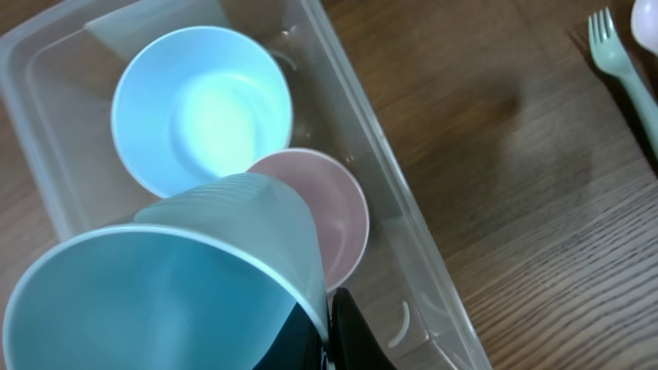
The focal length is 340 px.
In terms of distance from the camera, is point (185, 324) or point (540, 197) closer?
point (185, 324)

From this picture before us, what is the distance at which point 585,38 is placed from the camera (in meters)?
0.283

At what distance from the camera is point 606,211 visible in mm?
274

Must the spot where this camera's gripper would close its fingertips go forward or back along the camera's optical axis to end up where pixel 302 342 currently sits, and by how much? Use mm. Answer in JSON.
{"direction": "back", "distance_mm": 32}

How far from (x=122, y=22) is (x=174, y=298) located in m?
0.192

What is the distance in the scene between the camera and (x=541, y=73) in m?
0.282

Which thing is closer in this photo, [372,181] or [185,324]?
[185,324]

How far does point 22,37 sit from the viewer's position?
0.194 metres

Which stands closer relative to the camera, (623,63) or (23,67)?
(23,67)

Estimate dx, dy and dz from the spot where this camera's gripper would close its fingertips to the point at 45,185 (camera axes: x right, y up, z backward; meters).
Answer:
(-0.160, 0.034, -0.091)

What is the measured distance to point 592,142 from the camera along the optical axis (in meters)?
0.277

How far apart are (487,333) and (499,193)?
0.115 meters

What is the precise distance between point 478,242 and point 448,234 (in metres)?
0.025

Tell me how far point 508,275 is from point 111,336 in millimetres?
273

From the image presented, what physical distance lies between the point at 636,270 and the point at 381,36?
0.287m

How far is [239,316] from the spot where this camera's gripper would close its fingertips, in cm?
6.8

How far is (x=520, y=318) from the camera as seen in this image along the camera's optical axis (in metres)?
0.270

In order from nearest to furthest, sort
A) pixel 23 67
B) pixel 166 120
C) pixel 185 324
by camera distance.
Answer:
1. pixel 185 324
2. pixel 23 67
3. pixel 166 120

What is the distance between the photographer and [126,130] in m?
0.224

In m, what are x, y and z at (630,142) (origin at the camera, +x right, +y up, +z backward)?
(0.252, 0.036, -0.277)

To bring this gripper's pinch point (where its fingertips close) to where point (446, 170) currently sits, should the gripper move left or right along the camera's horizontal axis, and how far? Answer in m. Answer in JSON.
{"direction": "right", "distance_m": 0.098}

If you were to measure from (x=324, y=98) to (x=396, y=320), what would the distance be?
0.194m

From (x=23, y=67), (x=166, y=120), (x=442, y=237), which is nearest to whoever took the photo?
(x=23, y=67)

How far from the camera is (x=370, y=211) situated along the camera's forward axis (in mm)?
277

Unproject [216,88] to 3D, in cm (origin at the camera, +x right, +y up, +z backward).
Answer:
(-8.8, 7.5, -25.9)

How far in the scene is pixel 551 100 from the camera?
280 millimetres

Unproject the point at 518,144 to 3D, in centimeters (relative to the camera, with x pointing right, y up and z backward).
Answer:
(15.8, 3.5, -27.8)
